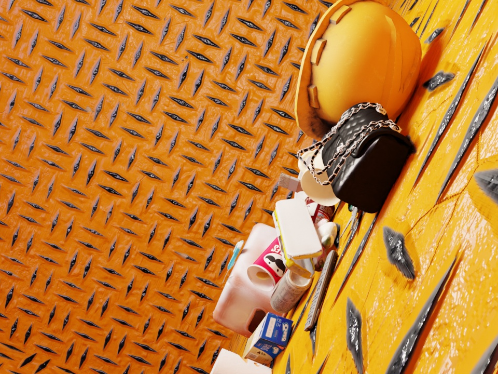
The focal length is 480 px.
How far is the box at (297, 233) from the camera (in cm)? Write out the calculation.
Opposite edges: (288, 199), (309, 277)
True span: about 15.1 cm
Apparent span = sqrt((309 - 288)^2 + (277 - 199)^2) = 81 px
Depth = focal length * true span / apparent span = 480 * 15.1 / 81 = 89.5 cm
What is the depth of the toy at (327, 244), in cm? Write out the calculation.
Opposite edges: (324, 219), (320, 270)
True span: about 9.7 cm
Apparent span = sqrt((324 - 320)^2 + (270 - 219)^2) = 51 px
Depth = focal length * true span / apparent span = 480 * 9.7 / 51 = 91.3 cm
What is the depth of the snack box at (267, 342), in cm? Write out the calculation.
Opposite edges: (277, 315), (259, 363)
True span: about 10.4 cm
Apparent span = sqrt((277 - 259)^2 + (363 - 315)^2) = 51 px
Depth = focal length * true span / apparent span = 480 * 10.4 / 51 = 97.9 cm
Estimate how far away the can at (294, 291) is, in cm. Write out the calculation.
Opposite edges: (312, 275), (284, 313)
True span: about 9.8 cm
Apparent span = sqrt((312 - 284)^2 + (313 - 275)^2) = 47 px
Depth = focal length * true span / apparent span = 480 * 9.8 / 47 = 100.1 cm
